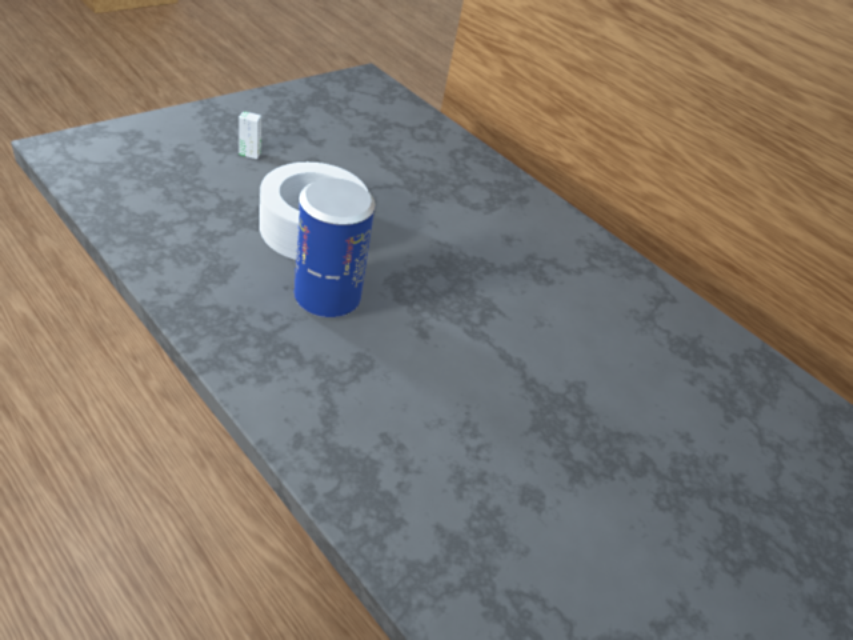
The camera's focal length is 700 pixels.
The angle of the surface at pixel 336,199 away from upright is 90°.
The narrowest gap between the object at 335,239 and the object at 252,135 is 8.5in.
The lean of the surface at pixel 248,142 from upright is 0°.
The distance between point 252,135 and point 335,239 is 11.5in.
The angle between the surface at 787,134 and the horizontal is 90°.
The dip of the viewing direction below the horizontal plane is 44°.
